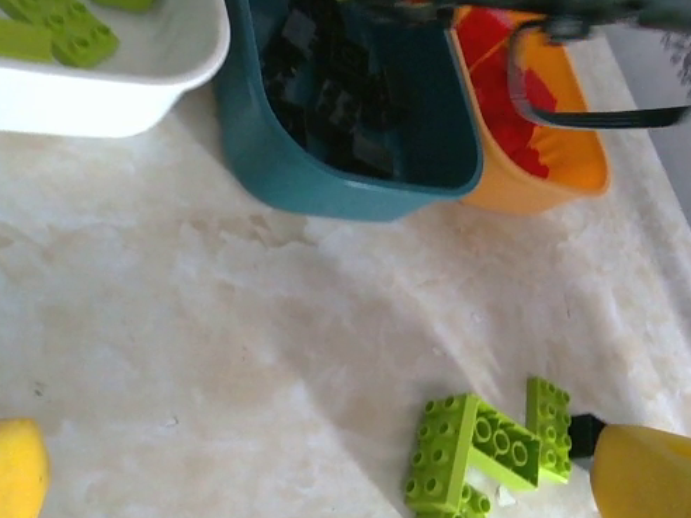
Q: distance between the spot at pixel (370, 193) and the pale marble-patterned tabletop at pixel (156, 329)? Measure in meters.
Answer: Roughly 0.127m
How far is the pale marble-patterned tabletop at pixel (156, 329) from me, looking through this camera? Measure in meters.
Answer: Roughly 0.257m
Depth to the spot at pixel (399, 37), please. Measure in meters.
Answer: Roughly 0.413m
Need to know the nearer one: the spot at pixel (194, 219) or the spot at pixel (459, 242).
Answer: The spot at pixel (194, 219)
What's the depth to the spot at pixel (416, 399)? Measure in meters.
Answer: Roughly 0.336m
Compared to the spot at pixel (240, 477), how much farther from the lens is the spot at pixel (306, 91)? Measure in meters.
Answer: Roughly 0.113m
What distance is the spot at pixel (370, 193) from the camera at? Measure in meters.
Answer: Roughly 0.290m
